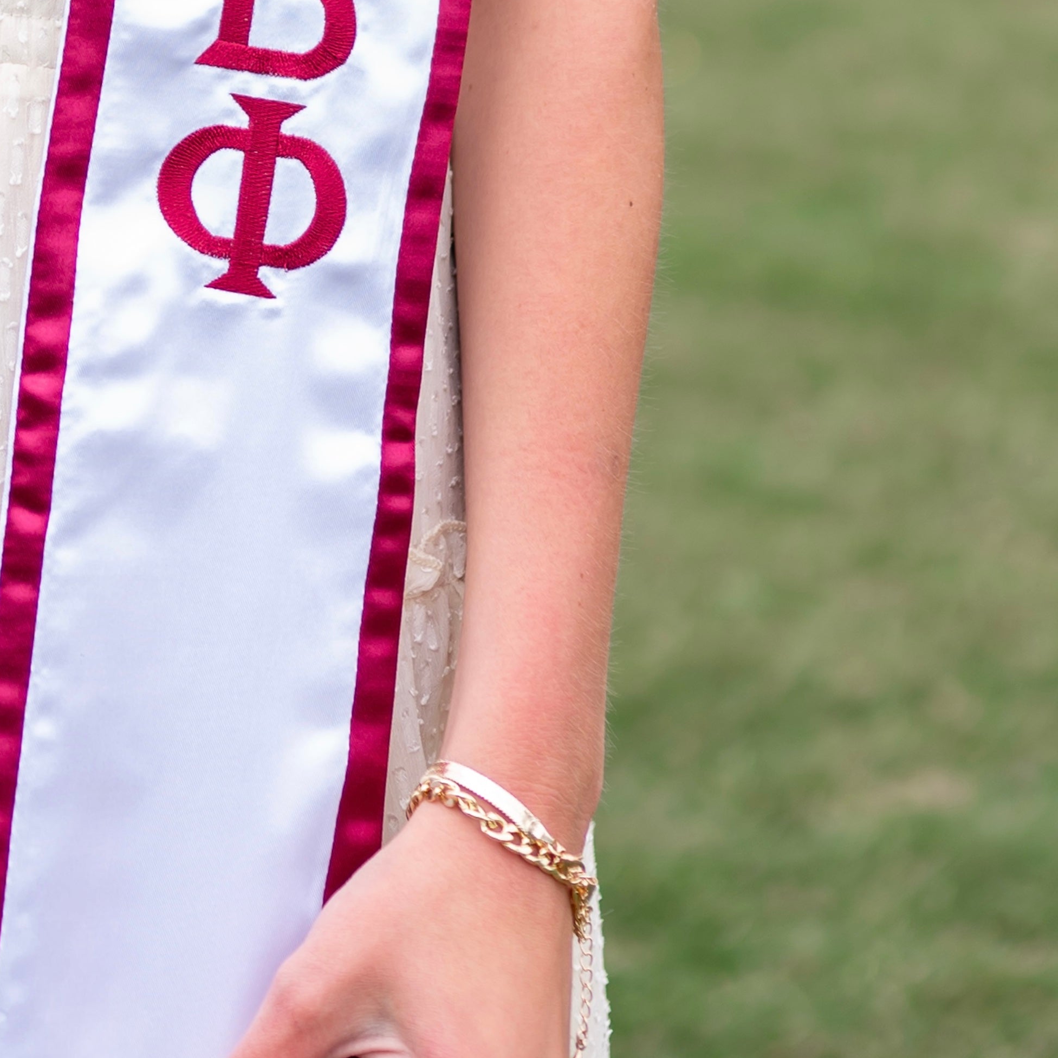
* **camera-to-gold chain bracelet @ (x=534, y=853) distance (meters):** 1.13
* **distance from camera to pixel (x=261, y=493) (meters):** 1.19
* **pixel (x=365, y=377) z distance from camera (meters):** 1.20
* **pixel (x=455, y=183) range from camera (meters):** 1.23
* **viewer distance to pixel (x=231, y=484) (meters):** 1.20
